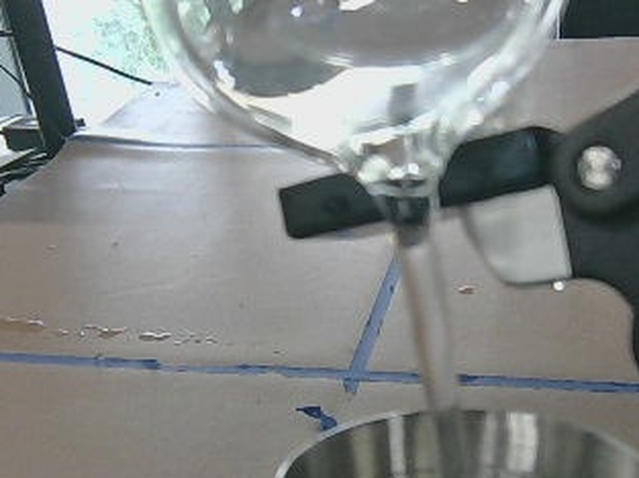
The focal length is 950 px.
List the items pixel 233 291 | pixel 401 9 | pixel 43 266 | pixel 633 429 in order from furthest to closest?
pixel 43 266 > pixel 233 291 > pixel 633 429 > pixel 401 9

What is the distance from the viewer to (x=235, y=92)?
0.608 feet

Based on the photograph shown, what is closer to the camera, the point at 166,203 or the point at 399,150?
the point at 399,150

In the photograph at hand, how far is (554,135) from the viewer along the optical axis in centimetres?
16.8

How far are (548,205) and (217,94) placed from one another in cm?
6.6

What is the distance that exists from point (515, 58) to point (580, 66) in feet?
3.34

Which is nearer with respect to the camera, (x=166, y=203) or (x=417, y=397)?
(x=417, y=397)

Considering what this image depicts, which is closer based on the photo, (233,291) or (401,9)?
(401,9)

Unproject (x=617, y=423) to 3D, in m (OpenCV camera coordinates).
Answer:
(0.164, 0.102, 0.509)

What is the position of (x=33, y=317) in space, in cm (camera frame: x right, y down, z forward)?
(-20.5, 5.7, 69.7)

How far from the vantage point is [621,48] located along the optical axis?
118.5cm

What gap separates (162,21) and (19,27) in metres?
0.97

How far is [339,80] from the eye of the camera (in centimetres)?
17.6

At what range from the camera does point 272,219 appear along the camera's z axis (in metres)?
0.81

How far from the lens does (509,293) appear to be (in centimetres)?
65.4

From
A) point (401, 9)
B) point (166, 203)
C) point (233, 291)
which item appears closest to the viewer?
point (401, 9)

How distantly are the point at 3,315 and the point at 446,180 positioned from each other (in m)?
0.58

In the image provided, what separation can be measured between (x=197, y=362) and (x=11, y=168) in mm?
624

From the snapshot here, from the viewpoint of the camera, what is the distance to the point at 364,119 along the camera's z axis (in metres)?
0.18

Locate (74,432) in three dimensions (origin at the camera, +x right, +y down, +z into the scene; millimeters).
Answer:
(-143, 113, 562)

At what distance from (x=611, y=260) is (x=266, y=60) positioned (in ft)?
0.24

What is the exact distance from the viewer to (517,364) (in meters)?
0.57

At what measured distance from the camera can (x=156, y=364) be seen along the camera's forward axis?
0.62 metres
